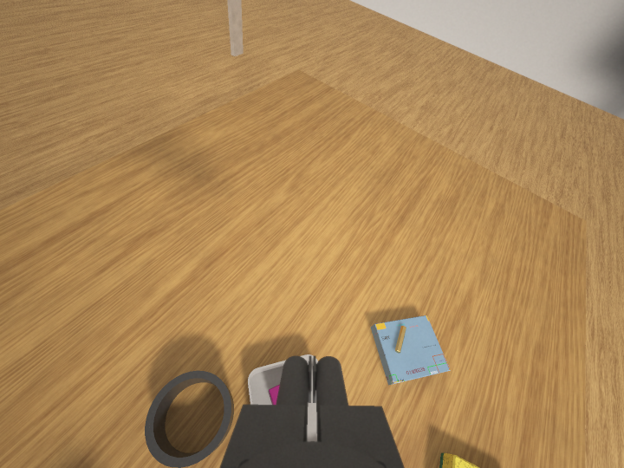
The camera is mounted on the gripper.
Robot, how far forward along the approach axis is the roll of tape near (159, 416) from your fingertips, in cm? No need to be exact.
The approach-axis offset between the TCP and the roll of tape near (159, 416) is 16 cm.
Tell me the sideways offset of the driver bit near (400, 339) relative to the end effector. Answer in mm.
Lining my fingers up with the driver bit near (400, 339) takes a sideways move of 140 mm right.
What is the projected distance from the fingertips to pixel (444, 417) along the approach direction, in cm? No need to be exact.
In the gripper's forward direction, the gap from the tips to pixel (444, 417) measures 24 cm.
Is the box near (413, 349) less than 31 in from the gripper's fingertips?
yep
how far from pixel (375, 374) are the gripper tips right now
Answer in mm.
Distance from the claw tips to pixel (375, 374) is estimated at 320 mm.
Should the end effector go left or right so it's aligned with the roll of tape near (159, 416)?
Relative to my fingers, the roll of tape near (159, 416) is on my left.
